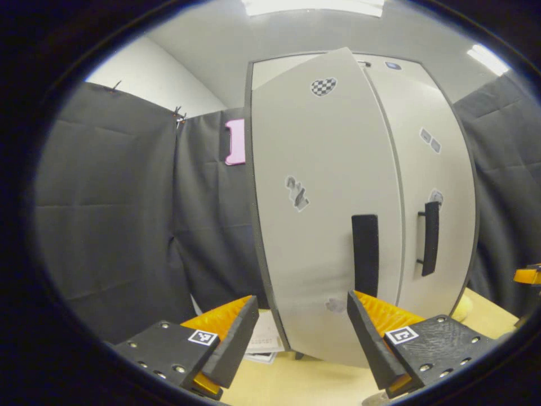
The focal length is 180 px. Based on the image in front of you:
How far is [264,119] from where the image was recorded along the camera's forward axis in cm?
36.6

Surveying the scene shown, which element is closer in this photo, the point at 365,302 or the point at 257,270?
the point at 365,302

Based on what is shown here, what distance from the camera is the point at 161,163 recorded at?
0.93 m

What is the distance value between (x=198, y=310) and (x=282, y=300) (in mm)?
841

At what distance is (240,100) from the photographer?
247.8cm

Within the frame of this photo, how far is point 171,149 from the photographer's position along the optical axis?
101.8cm

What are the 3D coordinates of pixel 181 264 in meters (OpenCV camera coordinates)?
(-0.520, 0.388, 0.887)

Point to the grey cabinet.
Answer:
[331, 186]

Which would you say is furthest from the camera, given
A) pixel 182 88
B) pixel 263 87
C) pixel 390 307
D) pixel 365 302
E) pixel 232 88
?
pixel 232 88

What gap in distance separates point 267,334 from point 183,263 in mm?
629

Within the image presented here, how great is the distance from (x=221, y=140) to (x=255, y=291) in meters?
1.01

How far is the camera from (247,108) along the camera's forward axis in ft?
1.28

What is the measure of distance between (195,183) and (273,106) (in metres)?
0.78

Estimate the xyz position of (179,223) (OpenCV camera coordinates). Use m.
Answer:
(-0.530, 0.126, 0.943)

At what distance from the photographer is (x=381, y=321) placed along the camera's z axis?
0.236 feet

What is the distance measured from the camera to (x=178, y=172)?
100.8 cm

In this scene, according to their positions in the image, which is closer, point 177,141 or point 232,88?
point 177,141

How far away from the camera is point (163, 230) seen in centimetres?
85.3
